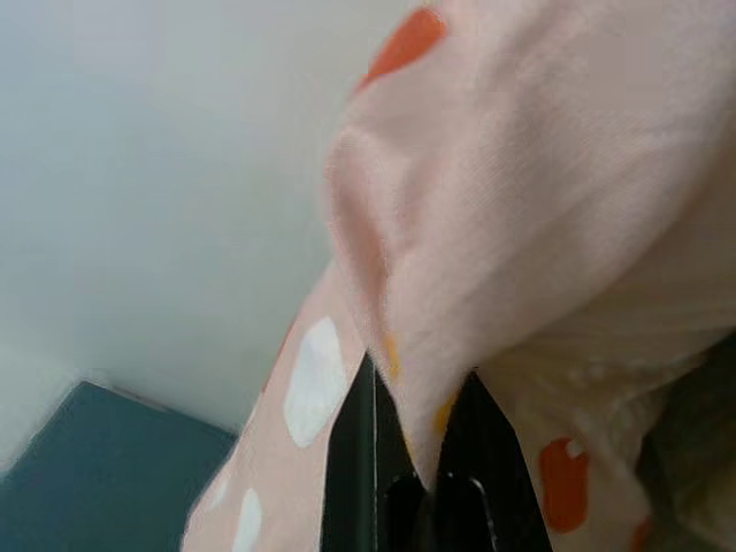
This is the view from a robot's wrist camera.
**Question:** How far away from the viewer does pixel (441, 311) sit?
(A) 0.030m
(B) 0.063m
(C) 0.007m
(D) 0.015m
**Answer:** B

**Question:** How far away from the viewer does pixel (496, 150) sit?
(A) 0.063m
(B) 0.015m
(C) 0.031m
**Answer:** A

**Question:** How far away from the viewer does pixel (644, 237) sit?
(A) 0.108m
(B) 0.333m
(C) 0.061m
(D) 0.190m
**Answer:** C

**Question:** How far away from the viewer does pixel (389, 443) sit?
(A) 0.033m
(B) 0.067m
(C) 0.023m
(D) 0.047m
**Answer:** B

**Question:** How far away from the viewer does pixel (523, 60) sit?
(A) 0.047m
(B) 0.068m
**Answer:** B

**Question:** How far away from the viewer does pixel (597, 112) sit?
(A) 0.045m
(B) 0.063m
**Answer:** B

